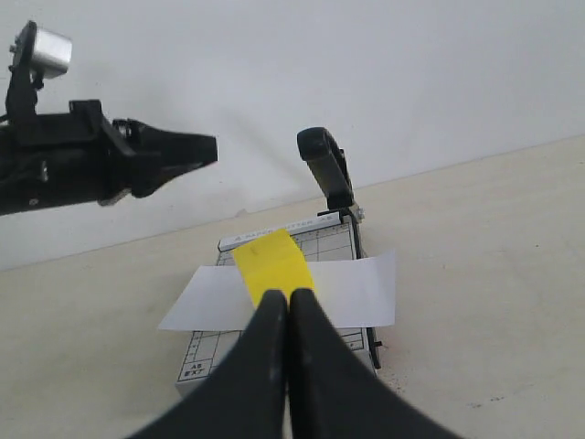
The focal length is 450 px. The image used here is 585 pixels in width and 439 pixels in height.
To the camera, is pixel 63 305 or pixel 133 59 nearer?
pixel 133 59

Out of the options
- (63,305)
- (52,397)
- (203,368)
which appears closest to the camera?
(203,368)

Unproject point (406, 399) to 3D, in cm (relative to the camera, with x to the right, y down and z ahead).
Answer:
(9.2, 15.9, 36.3)

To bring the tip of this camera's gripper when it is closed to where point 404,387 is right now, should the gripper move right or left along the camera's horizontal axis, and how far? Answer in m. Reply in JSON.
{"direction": "right", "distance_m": 0.093}

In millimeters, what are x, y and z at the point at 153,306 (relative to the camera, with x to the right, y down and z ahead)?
(-181, 140, 593)

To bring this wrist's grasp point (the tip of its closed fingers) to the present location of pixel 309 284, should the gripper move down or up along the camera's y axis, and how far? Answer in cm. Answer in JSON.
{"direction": "down", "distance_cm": 4.9}

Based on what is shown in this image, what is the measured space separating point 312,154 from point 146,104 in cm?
45.1

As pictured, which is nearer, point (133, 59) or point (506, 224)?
point (506, 224)

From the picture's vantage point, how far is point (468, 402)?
344mm

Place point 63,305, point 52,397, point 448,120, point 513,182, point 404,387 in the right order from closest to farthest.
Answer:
point 404,387, point 52,397, point 513,182, point 448,120, point 63,305

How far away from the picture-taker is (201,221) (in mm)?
749

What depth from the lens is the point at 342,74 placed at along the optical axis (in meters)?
0.602

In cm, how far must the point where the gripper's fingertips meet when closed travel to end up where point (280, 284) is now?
30.3

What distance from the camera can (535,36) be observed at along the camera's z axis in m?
0.559

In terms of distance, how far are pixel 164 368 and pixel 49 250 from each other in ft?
1.459

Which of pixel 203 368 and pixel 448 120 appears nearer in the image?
pixel 203 368

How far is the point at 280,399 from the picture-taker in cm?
7.3

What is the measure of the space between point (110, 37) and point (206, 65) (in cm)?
12.9

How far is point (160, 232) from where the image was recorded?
30.25 inches

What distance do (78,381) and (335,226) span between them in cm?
34.1

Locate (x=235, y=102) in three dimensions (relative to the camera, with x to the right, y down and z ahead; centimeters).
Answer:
(-7.9, -13.7, 63.5)

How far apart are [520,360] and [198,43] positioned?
0.508 meters

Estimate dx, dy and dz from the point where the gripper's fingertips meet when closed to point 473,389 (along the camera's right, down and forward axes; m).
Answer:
(0.141, 0.115, 0.232)

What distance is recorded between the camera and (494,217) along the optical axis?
526 millimetres

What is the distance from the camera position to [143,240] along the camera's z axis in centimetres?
78.0

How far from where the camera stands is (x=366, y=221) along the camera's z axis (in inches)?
23.89

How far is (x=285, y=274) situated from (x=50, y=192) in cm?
20.6
